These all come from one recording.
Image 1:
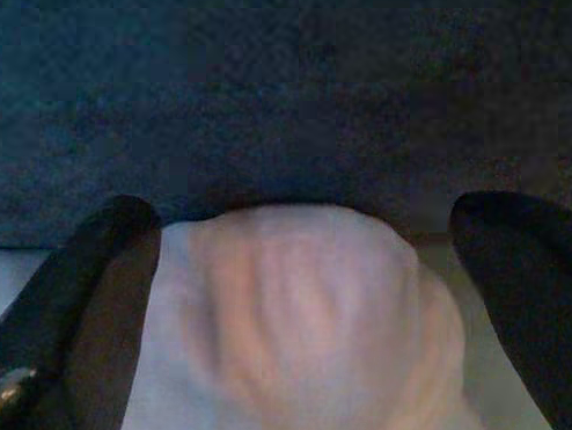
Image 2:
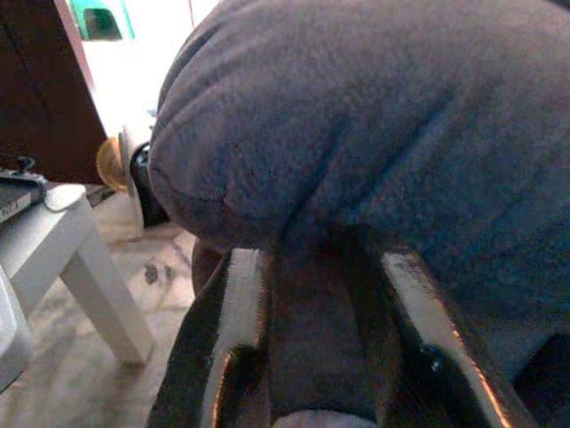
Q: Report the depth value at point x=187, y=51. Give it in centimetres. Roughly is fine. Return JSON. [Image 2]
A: {"result_cm": 15}
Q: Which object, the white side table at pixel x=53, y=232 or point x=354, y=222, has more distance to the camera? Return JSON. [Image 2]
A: {"result": "white side table at pixel x=53, y=232"}
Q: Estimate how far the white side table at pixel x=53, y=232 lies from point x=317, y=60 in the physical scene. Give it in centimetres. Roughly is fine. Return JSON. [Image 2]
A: {"result_cm": 40}
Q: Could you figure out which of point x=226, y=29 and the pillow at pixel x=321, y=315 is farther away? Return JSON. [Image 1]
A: {"result": "pillow at pixel x=321, y=315"}
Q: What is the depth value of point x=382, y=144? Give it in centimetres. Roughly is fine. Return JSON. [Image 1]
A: {"result_cm": 10}
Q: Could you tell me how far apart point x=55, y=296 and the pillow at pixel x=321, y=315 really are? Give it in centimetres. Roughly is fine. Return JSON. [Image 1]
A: {"result_cm": 7}
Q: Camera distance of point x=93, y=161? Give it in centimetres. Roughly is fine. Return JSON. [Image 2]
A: {"result_cm": 92}
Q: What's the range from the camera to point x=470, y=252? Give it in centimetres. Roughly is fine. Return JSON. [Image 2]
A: {"result_cm": 11}
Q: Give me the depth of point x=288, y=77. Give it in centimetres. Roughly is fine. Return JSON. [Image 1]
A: {"result_cm": 8}
